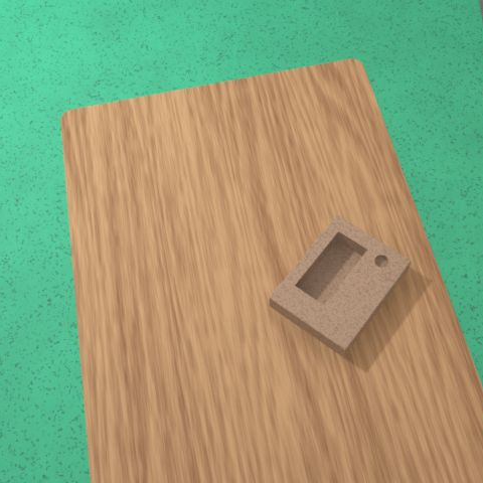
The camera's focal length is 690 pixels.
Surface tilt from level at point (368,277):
0°
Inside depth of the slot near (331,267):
1.7 centimetres
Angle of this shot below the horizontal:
61°
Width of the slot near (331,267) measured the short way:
3.1 centimetres
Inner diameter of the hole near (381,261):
1.2 centimetres
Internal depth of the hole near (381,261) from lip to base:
0.5 centimetres
